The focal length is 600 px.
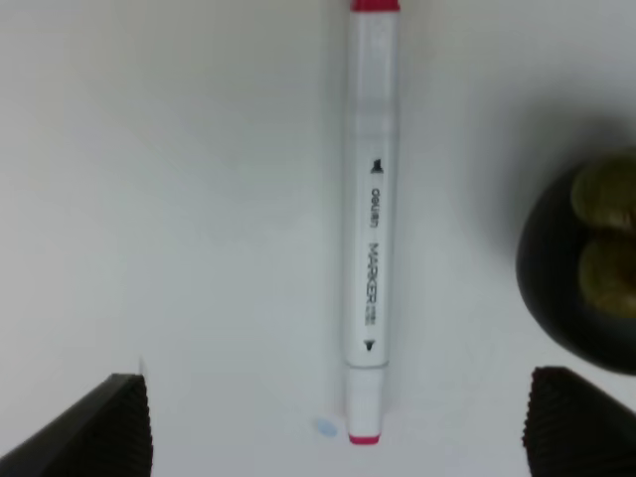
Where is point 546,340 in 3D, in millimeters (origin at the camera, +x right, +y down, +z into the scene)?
(79, 35, 216)

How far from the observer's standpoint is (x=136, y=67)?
6.49 inches

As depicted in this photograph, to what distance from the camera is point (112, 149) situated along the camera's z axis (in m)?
0.174

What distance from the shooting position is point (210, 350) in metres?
0.204

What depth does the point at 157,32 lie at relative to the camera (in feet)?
0.530

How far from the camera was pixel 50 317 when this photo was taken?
19.4cm

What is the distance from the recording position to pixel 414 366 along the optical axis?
214 mm

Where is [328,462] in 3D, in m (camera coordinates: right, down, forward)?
(0.002, 0.084, 0.232)

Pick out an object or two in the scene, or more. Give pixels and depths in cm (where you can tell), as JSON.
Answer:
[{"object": "marker", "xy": [369, 229], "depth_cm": 17.7}, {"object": "mangosteen", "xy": [587, 269]}]

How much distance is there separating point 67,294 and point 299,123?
91 millimetres

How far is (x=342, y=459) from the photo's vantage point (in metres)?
0.232

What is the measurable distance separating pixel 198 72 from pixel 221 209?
0.040 metres

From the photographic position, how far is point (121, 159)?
0.176 metres

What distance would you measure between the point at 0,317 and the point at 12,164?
52mm

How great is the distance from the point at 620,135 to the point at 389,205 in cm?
7.9
